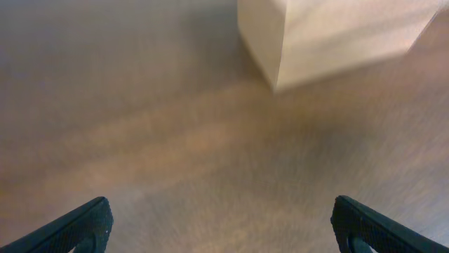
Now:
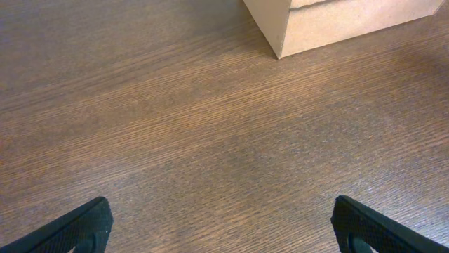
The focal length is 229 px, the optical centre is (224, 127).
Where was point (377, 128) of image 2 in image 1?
[361, 150]
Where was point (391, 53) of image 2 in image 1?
[373, 83]
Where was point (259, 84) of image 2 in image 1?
[257, 111]
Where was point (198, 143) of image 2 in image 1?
[204, 164]
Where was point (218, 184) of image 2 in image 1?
[221, 201]
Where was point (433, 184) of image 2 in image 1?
[410, 200]
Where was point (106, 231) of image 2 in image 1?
on the gripper
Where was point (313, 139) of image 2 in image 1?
[305, 160]
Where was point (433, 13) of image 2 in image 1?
[408, 50]
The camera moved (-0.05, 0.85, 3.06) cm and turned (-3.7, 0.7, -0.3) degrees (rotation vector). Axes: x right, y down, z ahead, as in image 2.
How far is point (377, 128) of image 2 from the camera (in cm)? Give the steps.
Match in image 1: (361, 150)
Lens distortion: small
Without the rotation = (361, 150) rotated by (3.7, -0.7, 0.3) degrees = (357, 136)
Parallax in x = 357 - 377 = -20 px
Pixels from centre = 357 - 224 = 133 px
Depth = (focal length * move right - pixels from centre * move ahead) / parallax = (229 * (-0.05) - 133 * 3.06) / (-20) = (-11.45 - 406.98) / (-20) = -418.43 / (-20) = 20.9 cm
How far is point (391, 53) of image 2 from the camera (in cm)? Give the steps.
Match in image 1: (373, 83)
Lens distortion: small
Without the rotation = (373, 83) rotated by (3.7, -0.7, 0.3) degrees = (371, 69)
Parallax in x = 371 - 391 = -20 px
Pixels from centre = 371 - 224 = 147 px
Depth = (focal length * move right - pixels from centre * move ahead) / parallax = (229 * (-0.05) - 147 * 3.06) / (-20) = (-11.45 - 449.82) / (-20) = -461.27 / (-20) = 23.1 cm
